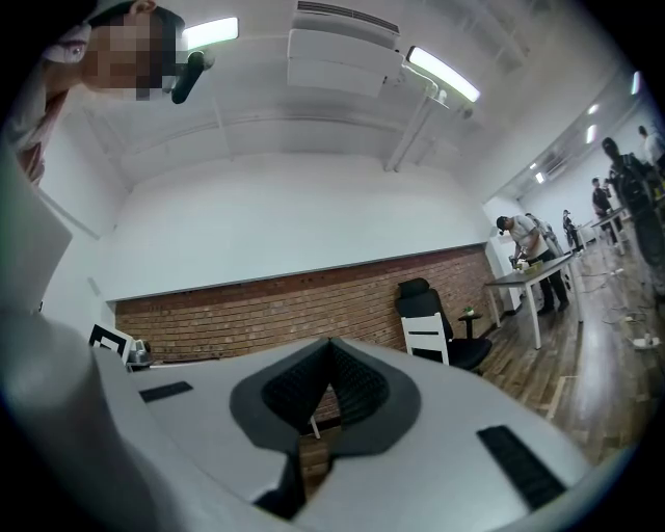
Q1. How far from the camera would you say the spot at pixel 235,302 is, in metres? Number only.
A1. 1.21

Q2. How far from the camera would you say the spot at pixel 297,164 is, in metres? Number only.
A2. 1.71

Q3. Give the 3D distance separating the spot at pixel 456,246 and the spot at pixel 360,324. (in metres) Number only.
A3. 1.72

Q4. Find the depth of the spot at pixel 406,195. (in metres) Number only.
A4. 1.92

